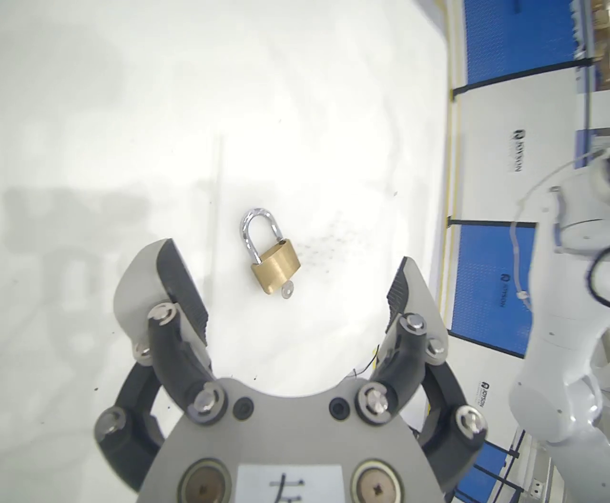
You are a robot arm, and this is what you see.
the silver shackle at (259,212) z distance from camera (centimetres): 20
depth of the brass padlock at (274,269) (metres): 0.21
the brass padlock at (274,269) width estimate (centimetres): 4
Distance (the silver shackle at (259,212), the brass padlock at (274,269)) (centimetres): 5
